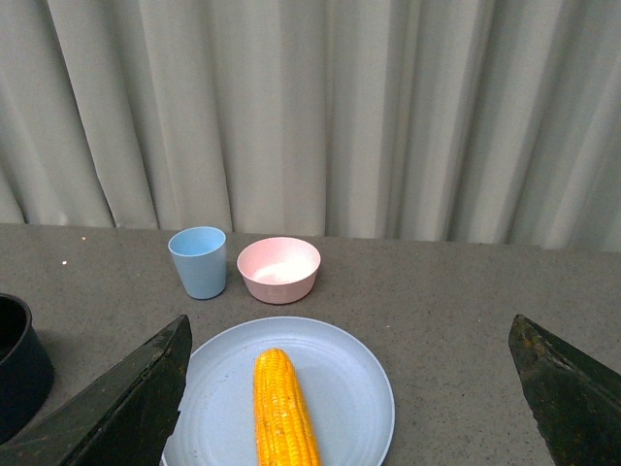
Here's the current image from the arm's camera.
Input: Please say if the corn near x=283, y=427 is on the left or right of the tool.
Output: left
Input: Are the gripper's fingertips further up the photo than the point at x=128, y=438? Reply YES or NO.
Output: YES
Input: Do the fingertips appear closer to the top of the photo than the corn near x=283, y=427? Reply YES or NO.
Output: YES
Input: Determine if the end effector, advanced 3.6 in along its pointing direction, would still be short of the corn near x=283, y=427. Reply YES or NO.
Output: YES
